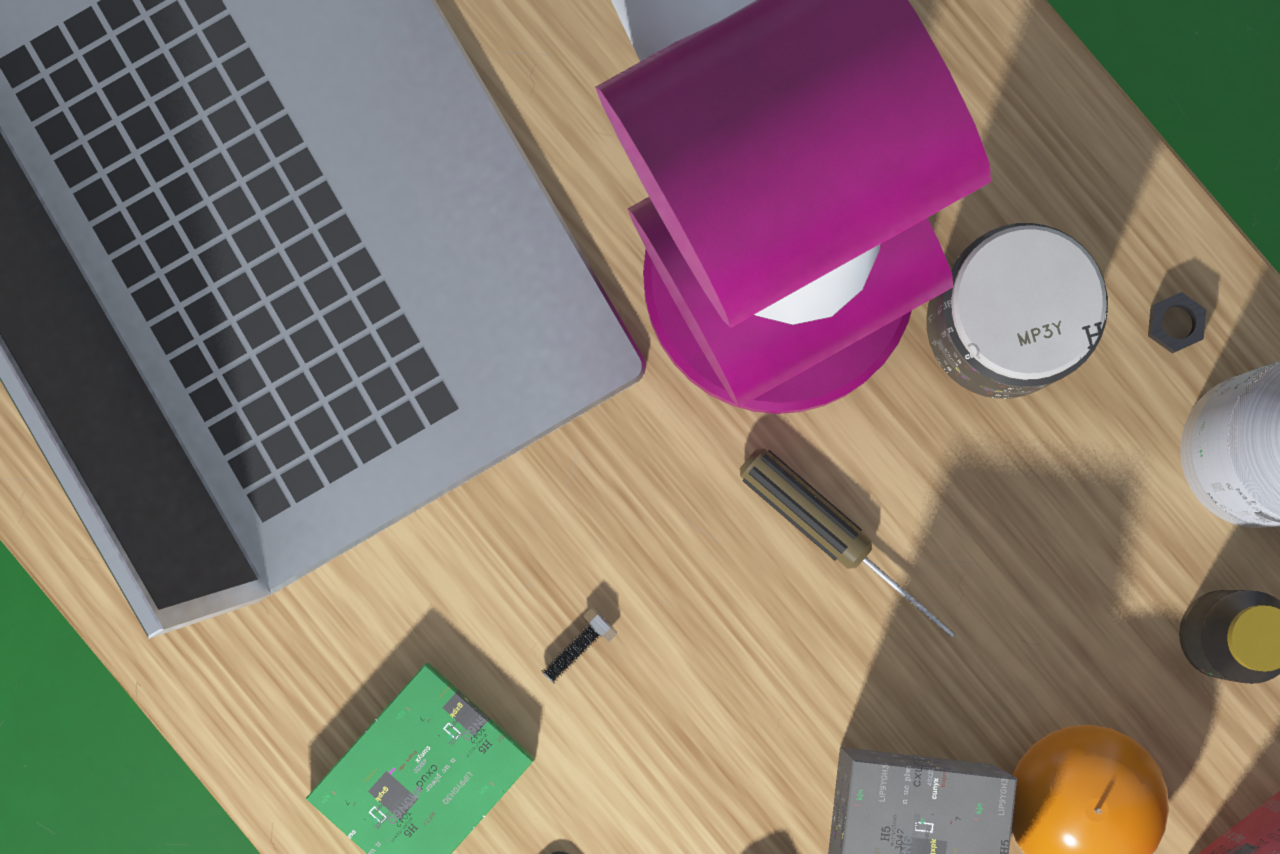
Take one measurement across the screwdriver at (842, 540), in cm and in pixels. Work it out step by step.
Real span ≈ 13.2 cm
Edge pixels: (748, 459), (953, 636)
Span in pixels = √((953 − 748)² + (636 − 459)²) = 271 px
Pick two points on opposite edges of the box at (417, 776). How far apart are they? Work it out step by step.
Real span ≈ 7.0 cm
Edge pixels: (366, 730), (474, 826)
Span in pixels = √((474 − 366)² + (826 − 730)²) = 144 px
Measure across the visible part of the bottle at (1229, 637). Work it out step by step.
Real span ≈ 4.2 cm
Edge pixels: (1229, 590), (1229, 680)
Span in pixels = 680 − 590 = 90 px
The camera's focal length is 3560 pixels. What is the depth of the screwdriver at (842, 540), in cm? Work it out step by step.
Distance from the camera = focal length × real span ÷ span in pixels = 3560 × 13.2 ÷ 271 = 173.4 cm
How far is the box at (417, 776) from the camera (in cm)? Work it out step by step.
Distance from the camera = focal length × real span ÷ span in pixels = 3560 × 7.0 ÷ 144 = 173.1 cm
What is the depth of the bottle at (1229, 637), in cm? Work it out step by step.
Distance from the camera = focal length × real span ÷ span in pixels = 3560 × 4.2 ÷ 90 = 166.1 cm
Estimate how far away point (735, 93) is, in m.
1.260
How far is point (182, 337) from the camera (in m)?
1.744
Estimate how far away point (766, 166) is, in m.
1.255
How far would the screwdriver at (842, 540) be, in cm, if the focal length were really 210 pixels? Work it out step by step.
Distance from the camera = focal length × real span ÷ span in pixels = 210 × 13.2 ÷ 271 = 10.2 cm
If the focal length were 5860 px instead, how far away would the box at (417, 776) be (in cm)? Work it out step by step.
Distance from the camera = focal length × real span ÷ span in pixels = 5860 × 7.0 ÷ 144 = 284.9 cm
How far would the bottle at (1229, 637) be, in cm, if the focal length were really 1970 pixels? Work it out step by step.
Distance from the camera = focal length × real span ÷ span in pixels = 1970 × 4.2 ÷ 90 = 91.9 cm
